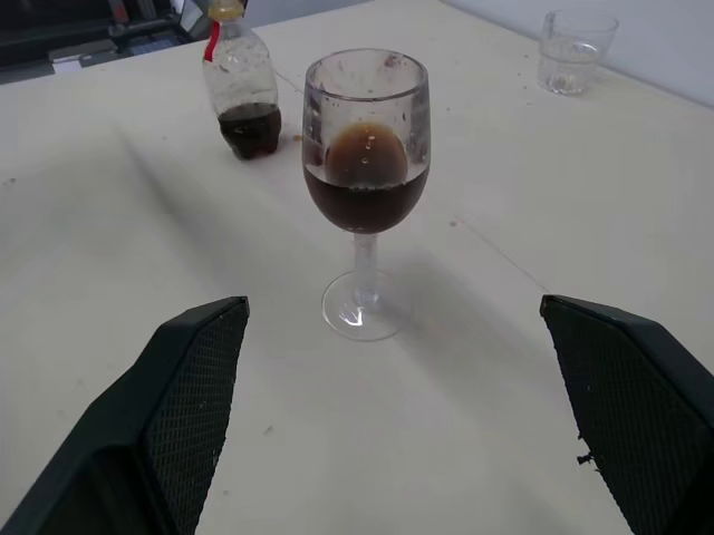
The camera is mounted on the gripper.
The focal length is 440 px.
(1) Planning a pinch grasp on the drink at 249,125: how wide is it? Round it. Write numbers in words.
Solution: six centimetres
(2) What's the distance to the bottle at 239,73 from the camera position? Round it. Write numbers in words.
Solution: thirty-nine centimetres
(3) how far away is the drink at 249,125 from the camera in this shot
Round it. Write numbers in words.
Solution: forty-two centimetres
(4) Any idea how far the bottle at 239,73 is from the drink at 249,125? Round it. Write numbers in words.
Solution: five centimetres
